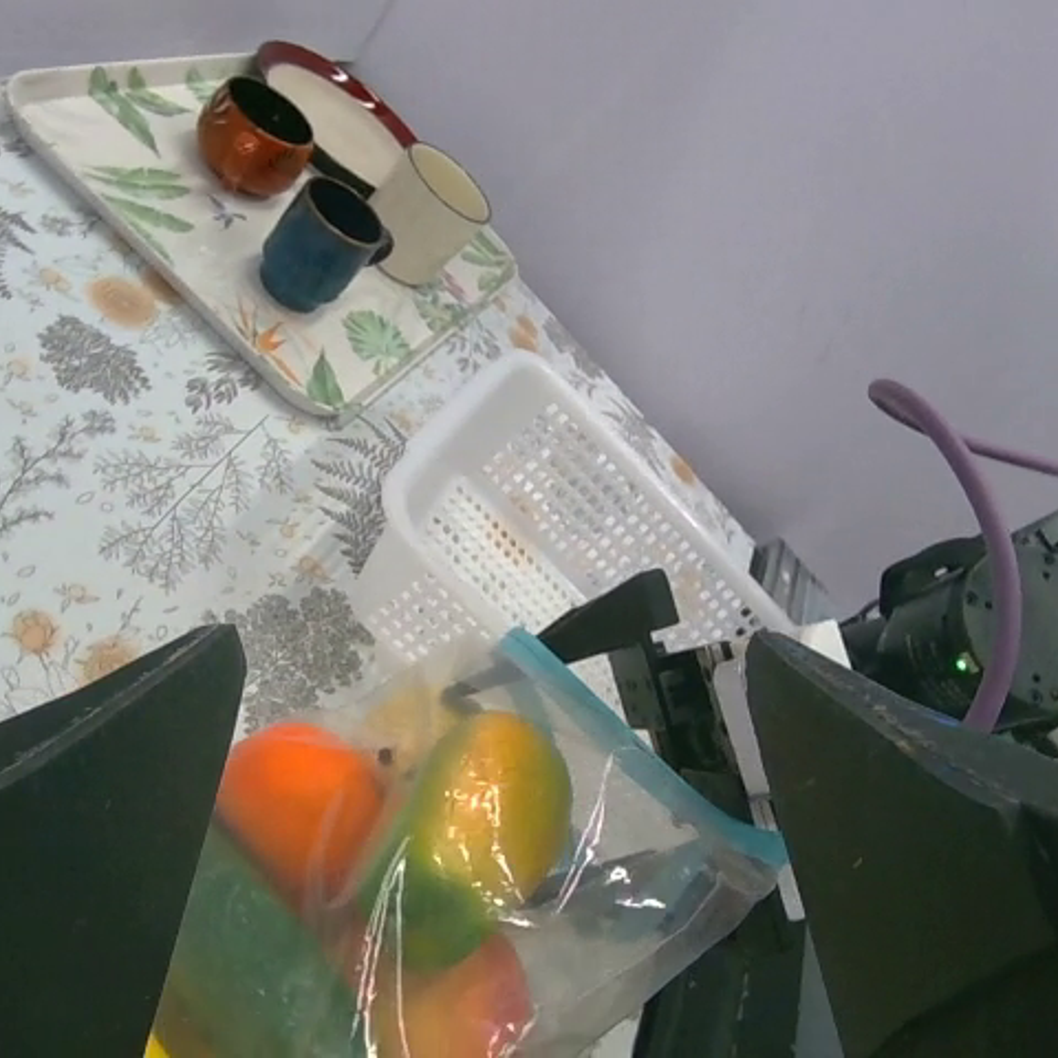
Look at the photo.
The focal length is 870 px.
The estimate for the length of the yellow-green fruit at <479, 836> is 9.2 cm.
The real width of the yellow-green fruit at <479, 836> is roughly 5.4 cm.
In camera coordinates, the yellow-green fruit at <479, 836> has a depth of 29.7 cm.
